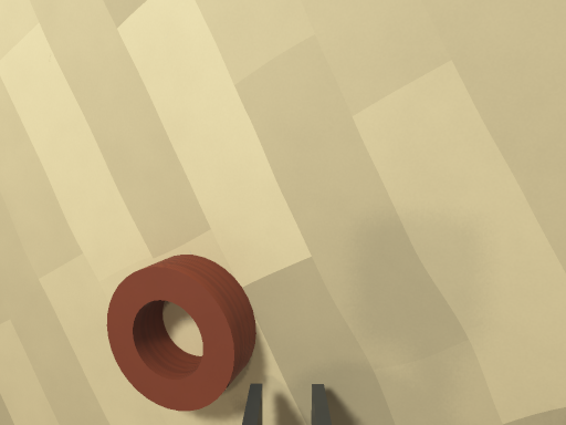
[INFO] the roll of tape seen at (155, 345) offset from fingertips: 6 cm left; 1 cm up; 2 cm forward
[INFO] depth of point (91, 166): 18 cm
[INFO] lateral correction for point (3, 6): 13 cm left
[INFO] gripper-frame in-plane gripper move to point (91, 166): 9 cm left; 9 cm up
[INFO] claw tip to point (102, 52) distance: 16 cm
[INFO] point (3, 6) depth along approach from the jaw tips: 4 cm
